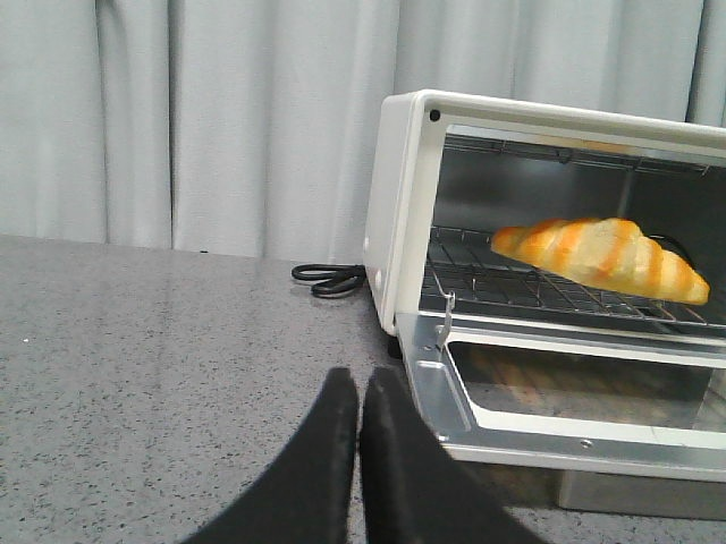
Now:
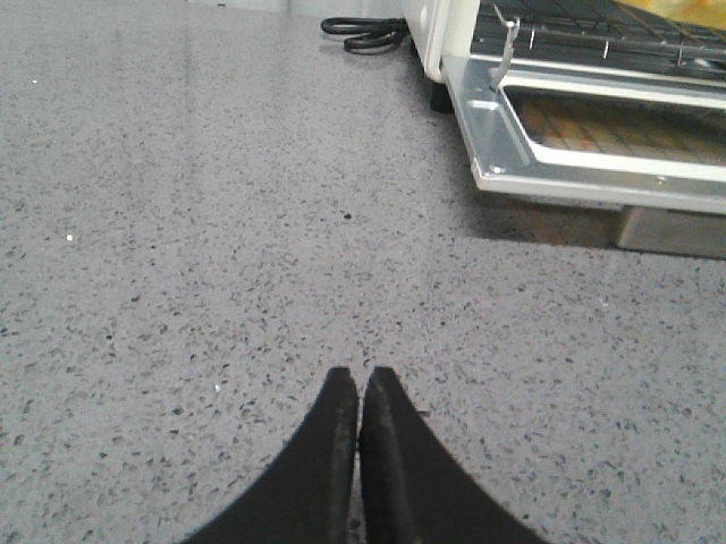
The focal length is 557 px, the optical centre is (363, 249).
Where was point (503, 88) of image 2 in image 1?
[447, 345]
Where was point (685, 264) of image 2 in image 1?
[622, 524]
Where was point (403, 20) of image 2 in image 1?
[363, 267]
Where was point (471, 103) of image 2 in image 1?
[419, 363]
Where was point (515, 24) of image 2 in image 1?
[452, 296]
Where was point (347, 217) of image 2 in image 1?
hidden
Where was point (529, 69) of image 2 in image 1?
[470, 324]
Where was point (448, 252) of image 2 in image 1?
hidden
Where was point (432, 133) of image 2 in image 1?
hidden
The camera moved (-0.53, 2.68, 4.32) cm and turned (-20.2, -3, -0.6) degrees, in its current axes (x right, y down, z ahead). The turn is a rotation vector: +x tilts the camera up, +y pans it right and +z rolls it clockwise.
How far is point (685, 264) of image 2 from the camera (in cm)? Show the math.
In image 1: (622, 524)
Lens distortion: small
With the camera's turn undone = (622, 524) rotated by (20.2, 3, 0.6) degrees = (628, 314)
Parallax in x = 628 − 685 = -57 px
Pixels from centre = 628 − 363 = 265 px
Depth = (focal length × move right − pixels from centre × move ahead) ÷ parallax = (557 × (-0.53) − 265 × 4.32) ÷ (-57) = (-295.21 − 1144.8) ÷ (-57) = -1440.01 ÷ (-57) = 25.3 cm
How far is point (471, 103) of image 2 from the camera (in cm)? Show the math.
In image 1: (419, 363)
Lens distortion: small
With the camera's turn undone = (419, 363) rotated by (20.2, 3, 0.6) degrees = (448, 165)
Parallax in y = 165 − 103 = 62 px
Pixels from centre = 165 − 249 = -84 px
Depth = (focal length × move down − pixels from centre × move ahead) ÷ parallax = (557 × 2.68 − (-84) × 4.32) ÷ 62 = (1492.76 − (-362.88)) ÷ 62 = 1855.64 ÷ 62 = 29.9 cm
